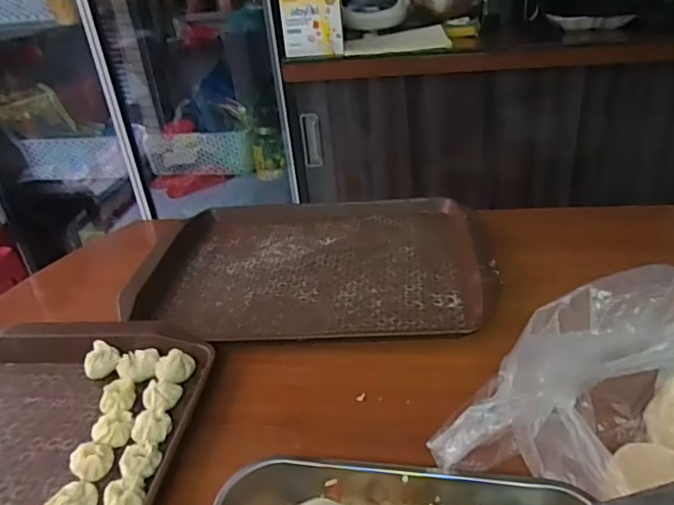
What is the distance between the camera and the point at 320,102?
4.565 feet

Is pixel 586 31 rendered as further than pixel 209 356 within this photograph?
Yes

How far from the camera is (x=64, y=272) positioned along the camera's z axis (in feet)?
2.451

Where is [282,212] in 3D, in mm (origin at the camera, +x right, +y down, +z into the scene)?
(-81, -61, 822)

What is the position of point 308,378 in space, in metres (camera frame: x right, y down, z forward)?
(-0.026, 0.116, 0.513)

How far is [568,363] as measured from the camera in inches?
16.67

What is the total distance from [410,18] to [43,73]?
3.986 ft

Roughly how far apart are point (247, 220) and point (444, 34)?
0.872 metres

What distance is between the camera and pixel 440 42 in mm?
1351

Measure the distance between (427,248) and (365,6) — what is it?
101.4 centimetres

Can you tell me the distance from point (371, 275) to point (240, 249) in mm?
196

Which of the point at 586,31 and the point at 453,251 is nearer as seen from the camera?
the point at 453,251

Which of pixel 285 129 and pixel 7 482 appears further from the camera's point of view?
pixel 285 129

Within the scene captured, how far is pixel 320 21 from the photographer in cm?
130.0

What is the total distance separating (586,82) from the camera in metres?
1.267

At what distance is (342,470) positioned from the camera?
41.5 centimetres

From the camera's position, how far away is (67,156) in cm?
185.4

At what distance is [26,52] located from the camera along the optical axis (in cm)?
171.4

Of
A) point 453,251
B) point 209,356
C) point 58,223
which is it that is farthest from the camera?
point 58,223

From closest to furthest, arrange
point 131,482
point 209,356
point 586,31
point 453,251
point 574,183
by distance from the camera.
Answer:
point 131,482 < point 209,356 < point 453,251 < point 586,31 < point 574,183

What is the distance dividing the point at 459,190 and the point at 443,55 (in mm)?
363

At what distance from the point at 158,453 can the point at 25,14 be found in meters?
1.610

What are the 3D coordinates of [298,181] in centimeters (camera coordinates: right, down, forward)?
(-10.4, -19.5, 149.3)
